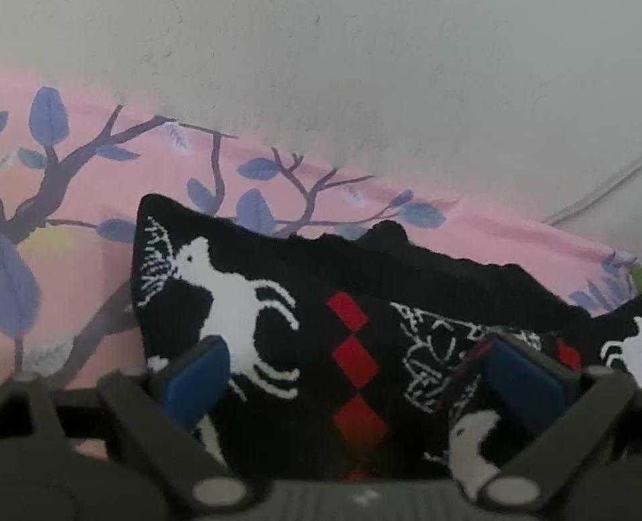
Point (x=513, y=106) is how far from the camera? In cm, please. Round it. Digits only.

34

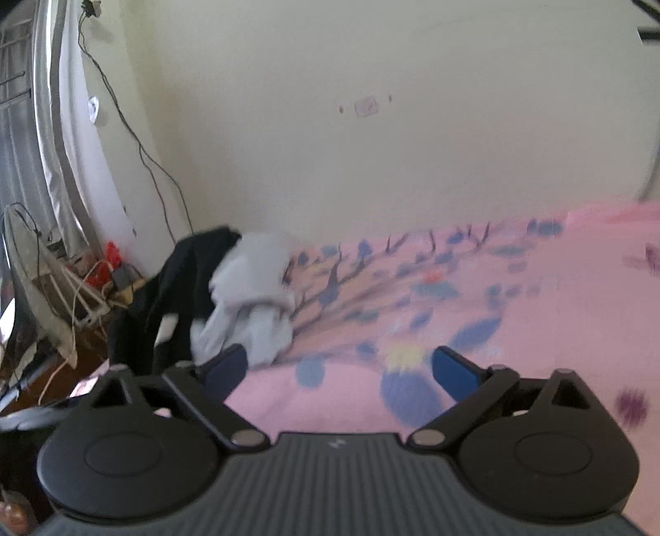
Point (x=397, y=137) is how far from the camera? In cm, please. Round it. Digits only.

39

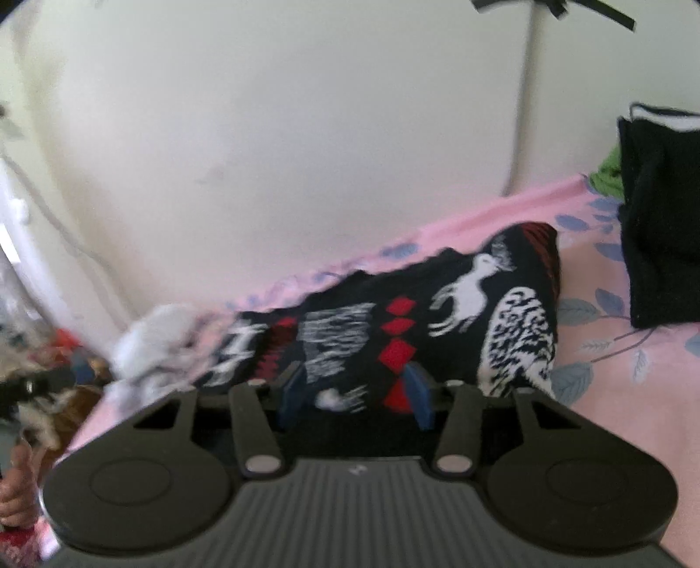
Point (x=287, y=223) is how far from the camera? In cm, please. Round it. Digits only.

46

